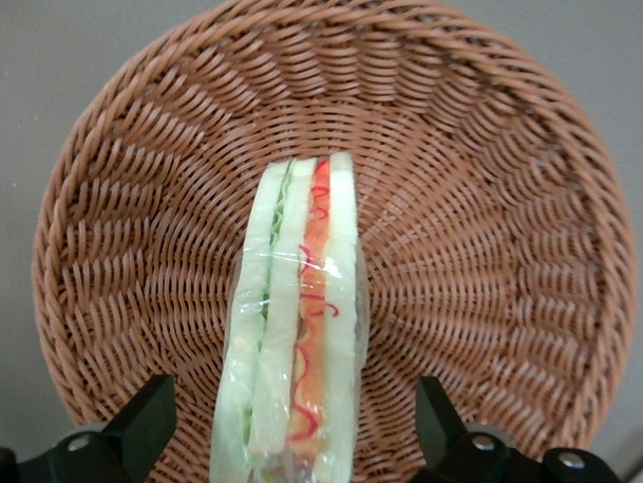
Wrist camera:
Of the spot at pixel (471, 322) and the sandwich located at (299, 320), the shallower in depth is the sandwich located at (299, 320).
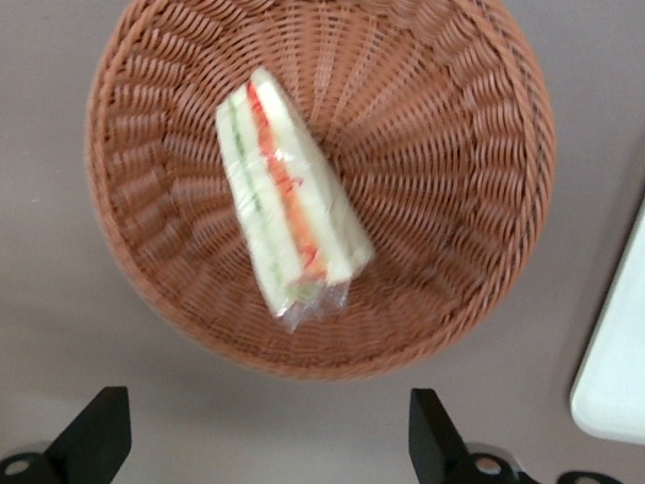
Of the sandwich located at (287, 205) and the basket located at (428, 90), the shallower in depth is the sandwich.
